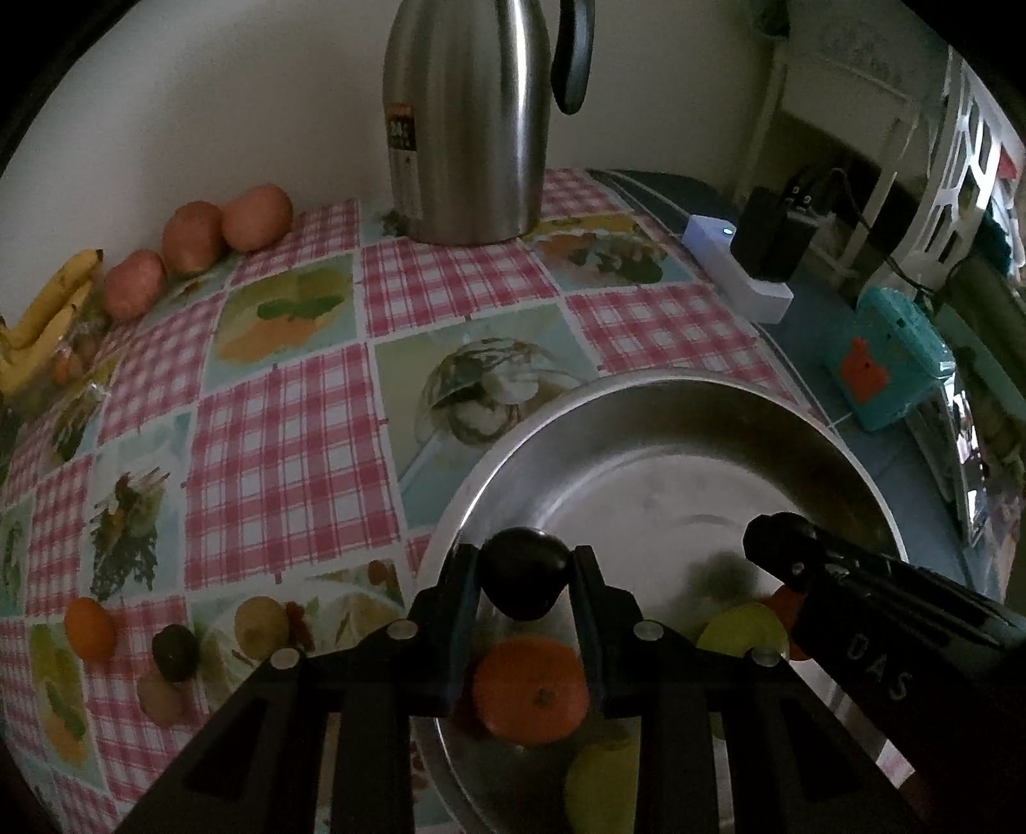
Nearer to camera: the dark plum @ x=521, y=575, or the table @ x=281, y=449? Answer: Going with the dark plum.
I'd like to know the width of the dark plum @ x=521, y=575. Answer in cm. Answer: Somewhere near 2.7 cm.
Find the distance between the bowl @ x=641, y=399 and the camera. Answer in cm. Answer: Approximately 17.0 cm.
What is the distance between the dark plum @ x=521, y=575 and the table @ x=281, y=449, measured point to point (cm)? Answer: The distance is about 14.8 cm.
